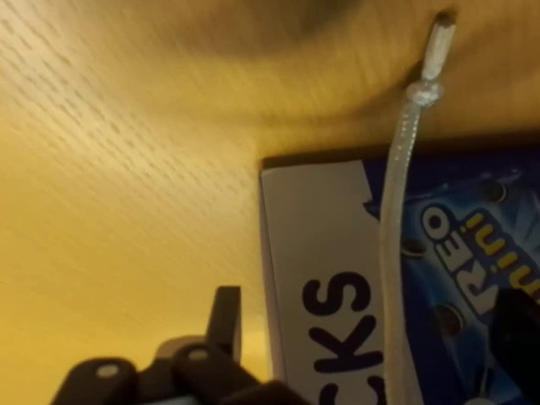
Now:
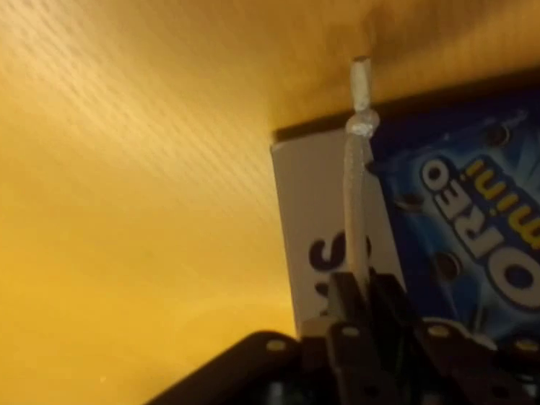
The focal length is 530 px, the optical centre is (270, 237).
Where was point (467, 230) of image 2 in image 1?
moved
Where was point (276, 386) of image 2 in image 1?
on the gripper
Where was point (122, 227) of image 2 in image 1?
[101, 294]
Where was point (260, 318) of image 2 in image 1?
hidden
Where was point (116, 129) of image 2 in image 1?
[94, 219]
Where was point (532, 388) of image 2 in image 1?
on the gripper
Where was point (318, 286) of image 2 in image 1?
moved
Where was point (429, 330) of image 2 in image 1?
on the gripper
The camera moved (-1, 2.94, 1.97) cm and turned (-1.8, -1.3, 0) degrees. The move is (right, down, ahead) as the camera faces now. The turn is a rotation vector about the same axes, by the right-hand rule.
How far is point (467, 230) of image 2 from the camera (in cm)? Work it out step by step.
Same point in image 1: it moved, so can't triangulate
Depth ≈ 19.0 cm
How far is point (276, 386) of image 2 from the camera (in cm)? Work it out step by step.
Same point in image 1: it moves with the camera, so can't triangulate
Depth ≈ 11.5 cm
